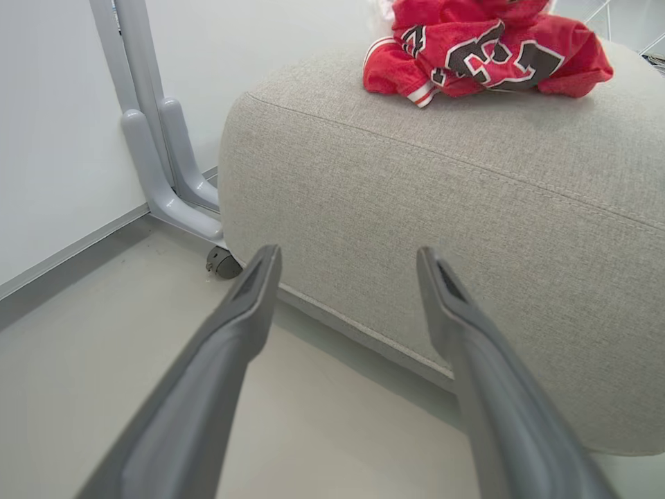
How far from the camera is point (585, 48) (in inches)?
10.47

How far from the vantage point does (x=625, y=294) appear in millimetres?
223

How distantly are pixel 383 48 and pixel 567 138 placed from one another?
0.17 meters

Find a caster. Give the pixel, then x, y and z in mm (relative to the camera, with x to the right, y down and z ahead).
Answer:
(222,263), at (-170, 22, 535)

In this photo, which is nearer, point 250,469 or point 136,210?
point 250,469

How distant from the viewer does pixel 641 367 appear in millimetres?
237

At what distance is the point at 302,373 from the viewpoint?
1.482 ft

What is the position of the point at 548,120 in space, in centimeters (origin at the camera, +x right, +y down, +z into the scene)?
(17.9, -10.6, 27.0)

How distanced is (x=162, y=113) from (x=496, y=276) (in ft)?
1.74

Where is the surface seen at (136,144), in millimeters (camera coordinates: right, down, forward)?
(-294, -158, 506)

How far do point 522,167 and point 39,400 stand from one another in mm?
560

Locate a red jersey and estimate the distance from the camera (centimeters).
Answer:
(484, 58), 25.2 centimeters

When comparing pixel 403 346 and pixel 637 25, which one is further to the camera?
pixel 637 25

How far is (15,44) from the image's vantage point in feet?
1.13

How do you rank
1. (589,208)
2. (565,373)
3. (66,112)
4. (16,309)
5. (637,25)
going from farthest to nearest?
(637,25) > (16,309) > (66,112) > (565,373) > (589,208)

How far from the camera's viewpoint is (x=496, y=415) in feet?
0.20

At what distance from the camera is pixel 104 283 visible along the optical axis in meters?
0.53

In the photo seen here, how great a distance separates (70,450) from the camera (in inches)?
14.17

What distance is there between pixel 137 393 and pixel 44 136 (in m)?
0.33
